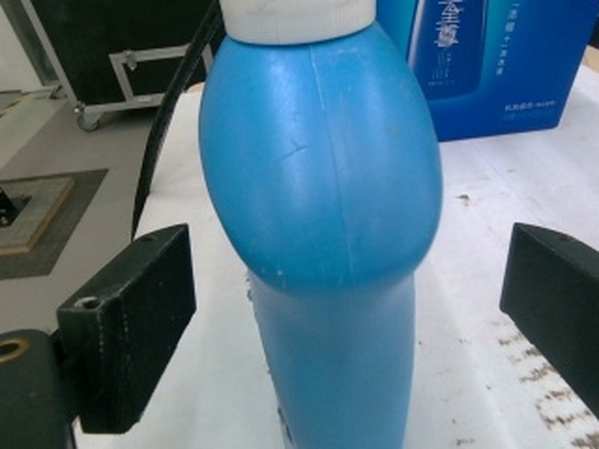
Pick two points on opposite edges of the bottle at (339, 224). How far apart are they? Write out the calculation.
True size ≈ 4.1 cm
Edge pixels: (223, 224), (437, 224)
Size in pixels = 437 - 223 = 214 px
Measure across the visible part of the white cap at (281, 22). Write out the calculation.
True size ≈ 2.8 cm
Edge pixels: (225, 22), (369, 22)
Size in pixels = 369 - 225 = 144 px
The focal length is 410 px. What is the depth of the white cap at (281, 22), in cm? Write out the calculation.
Depth = focal length · true size / size in pixels = 410 · 2.8 / 144 = 8.0 cm
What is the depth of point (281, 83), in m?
0.073
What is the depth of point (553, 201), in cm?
30.4
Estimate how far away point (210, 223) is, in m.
0.318
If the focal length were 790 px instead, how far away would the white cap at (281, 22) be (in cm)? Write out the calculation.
Depth = focal length · true size / size in pixels = 790 · 2.8 / 144 = 15.4 cm
